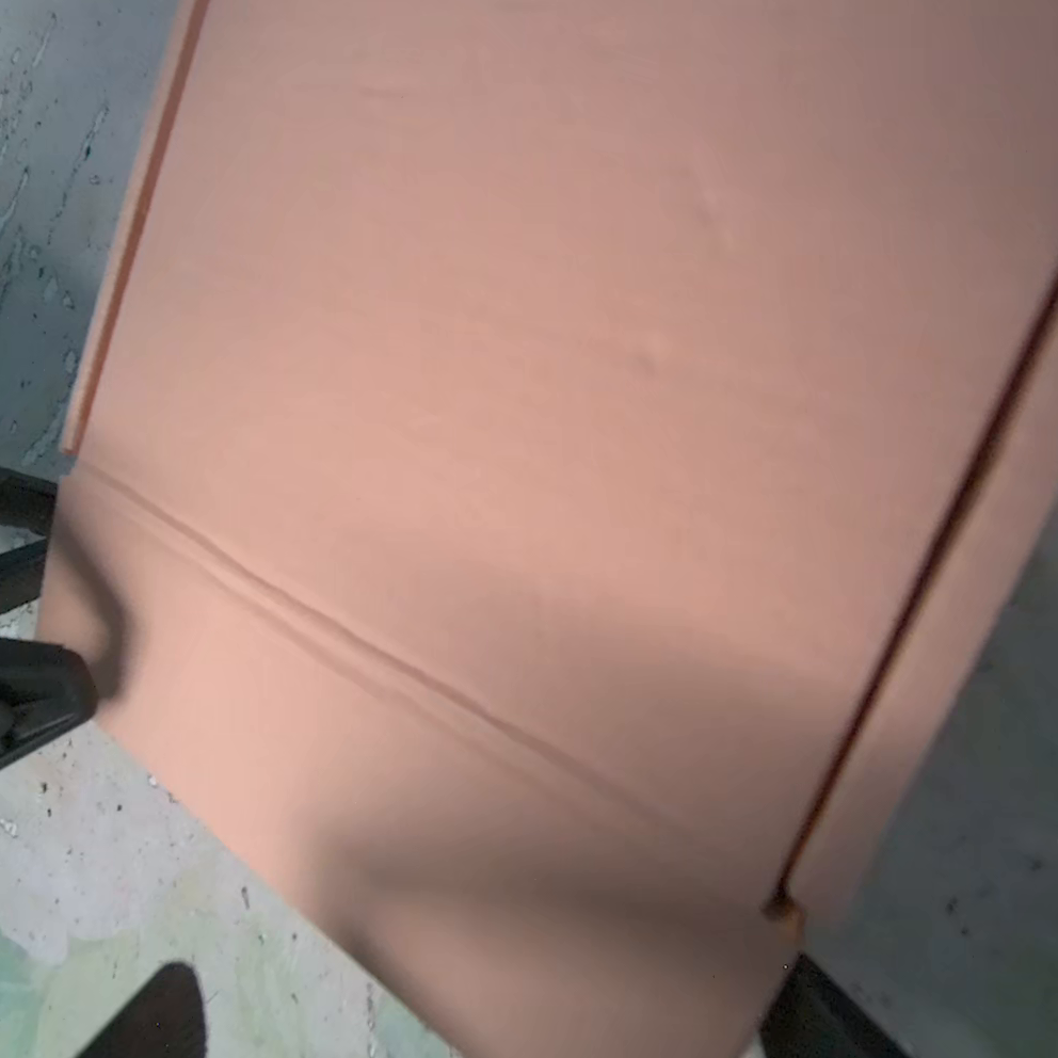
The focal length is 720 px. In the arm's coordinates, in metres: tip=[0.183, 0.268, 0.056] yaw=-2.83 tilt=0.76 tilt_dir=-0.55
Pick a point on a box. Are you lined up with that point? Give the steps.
Box: at (642, 249)
Spot straight below the gripper: (464, 996)
Error right in the image ≈ 0.027 m
Error up in the image ≈ 0.086 m
Image right, in the arm's axes = (cos(yaw), sin(yaw)) = (cos(-2.83), sin(-2.83)) = (-0.952, -0.307)
Image up, in the arm's axes = (-sin(yaw), cos(yaw)) = (0.307, -0.952)
Move = error right × image right + error up × image up = 0.027 × (-0.952, -0.307) + 0.086 × (0.307, -0.952) = (0.001, -0.090) m
New position = tip + move = (0.183, 0.268) + (0.001, -0.090) = (0.184, 0.178) m
Distance to move = √(0.001² + (-0.090)²) = 0.090 m
Lined up (within 0.02 m)? 0.090 ≥ 0.02, so no
